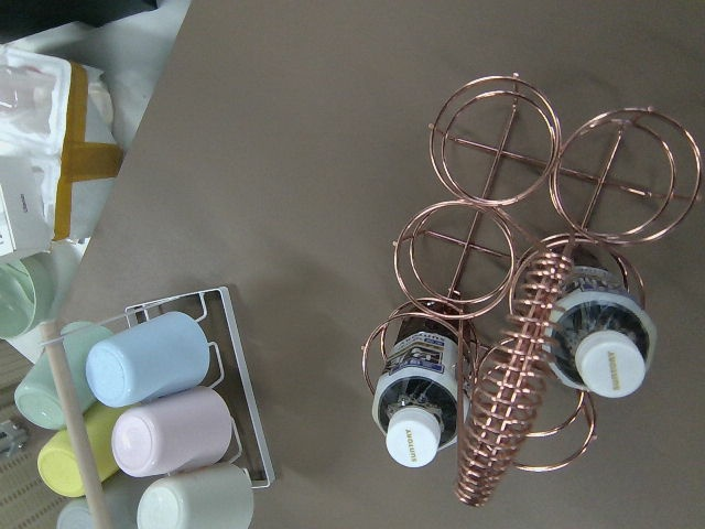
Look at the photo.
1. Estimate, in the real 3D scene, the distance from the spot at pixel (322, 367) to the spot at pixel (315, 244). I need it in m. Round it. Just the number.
0.13
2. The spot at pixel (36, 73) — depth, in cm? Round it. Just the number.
58
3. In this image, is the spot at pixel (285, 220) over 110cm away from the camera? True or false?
false
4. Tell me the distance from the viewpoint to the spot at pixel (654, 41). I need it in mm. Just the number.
412
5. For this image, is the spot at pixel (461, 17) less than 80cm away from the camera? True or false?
true
